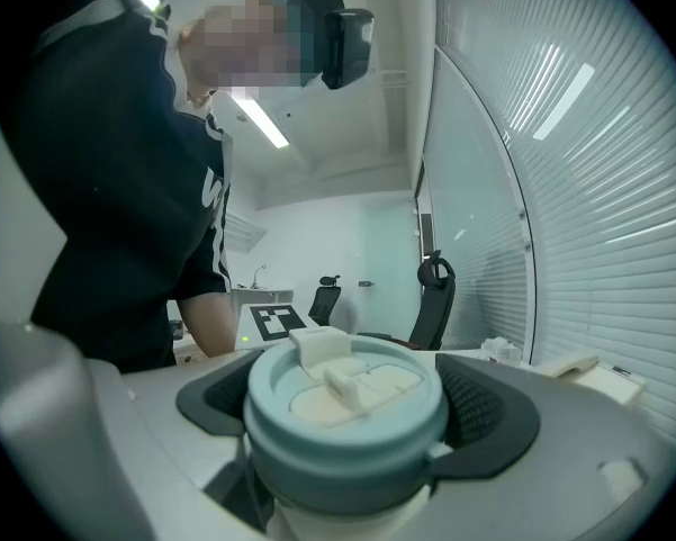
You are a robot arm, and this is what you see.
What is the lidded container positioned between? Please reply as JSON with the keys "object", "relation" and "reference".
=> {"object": "lidded container", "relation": "between", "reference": "the two dark gripper jaws"}
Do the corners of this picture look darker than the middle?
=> Yes, the corners fade to black around a wide, curved view.
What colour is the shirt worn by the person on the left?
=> The shirt is black with white trim.
Could you estimate how far pixel (343, 225) is from the camera in m? Return JSON.
=> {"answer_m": 2.70}
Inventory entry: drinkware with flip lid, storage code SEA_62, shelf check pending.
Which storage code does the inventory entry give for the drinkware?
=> SEA_62
0.5 m: is the black office chair at (434, 298) farther than that from the camera? Return JSON.
=> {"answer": true}
Say the depth of pixel (431, 150). (in m) Return JSON.
=> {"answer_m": 1.20}
Give me the range from the camera to pixel (250, 201). (in m) Return JSON.
=> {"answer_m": 3.21}
